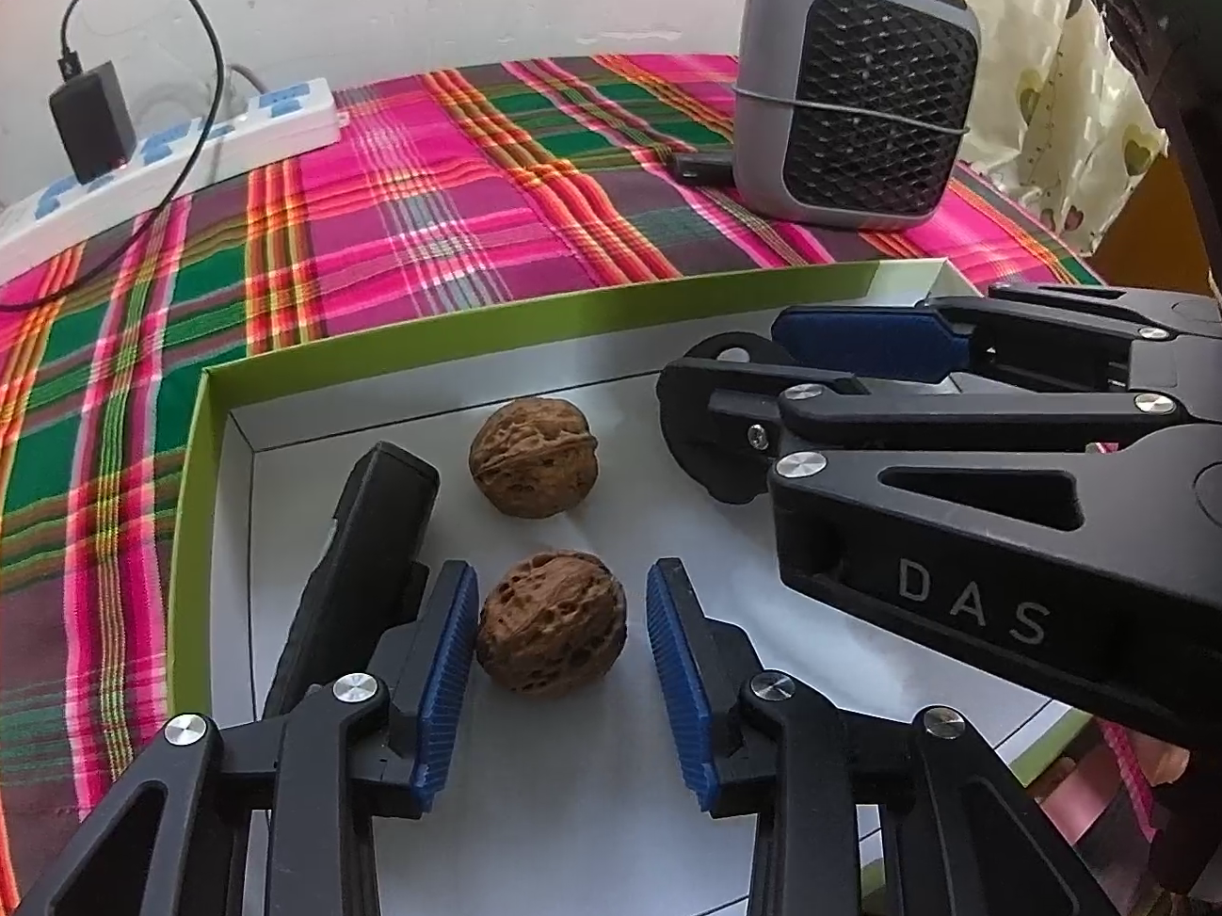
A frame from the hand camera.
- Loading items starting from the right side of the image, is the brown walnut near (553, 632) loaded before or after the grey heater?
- after
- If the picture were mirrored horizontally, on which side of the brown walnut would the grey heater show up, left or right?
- left
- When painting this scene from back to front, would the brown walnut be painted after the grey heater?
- yes
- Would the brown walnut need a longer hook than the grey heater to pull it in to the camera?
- no
